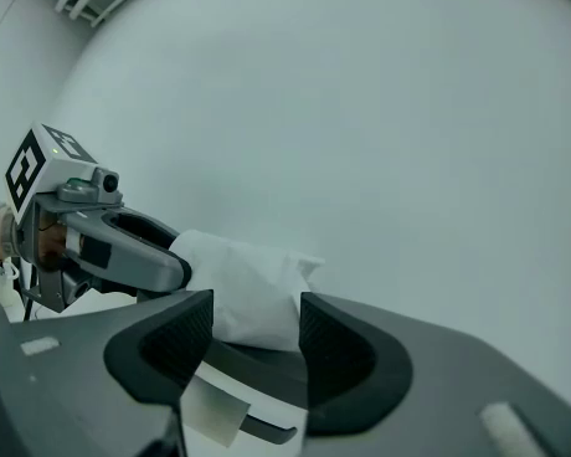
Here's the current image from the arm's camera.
[request] Depth of the surface at [173, 55] from the viewer? Roughly is fine.
[reply] 207 mm
[request] Depth of the surface at [200, 71] from the viewer? Roughly is fine.
[reply] 193 mm
[request] Depth of the surface at [236, 232] from the viewer? Roughly is fine.
[reply] 177 mm
[request] Depth of the surface at [98, 267] from the viewer? Roughly is fine.
[reply] 90 mm
[request] Depth of the surface at [174, 256] from the viewer? Roughly is fine.
[reply] 118 mm
[request] Depth of the surface at [103, 122] from the viewer? Roughly is fine.
[reply] 240 mm
[request] At what distance from the camera does the surface at [418, 83] appear? Roughly is fine.
[reply] 141 mm
[request] what's the real distance the surface at [418, 83] to the surface at [200, 71]
Roughly is fine.
[reply] 277 mm
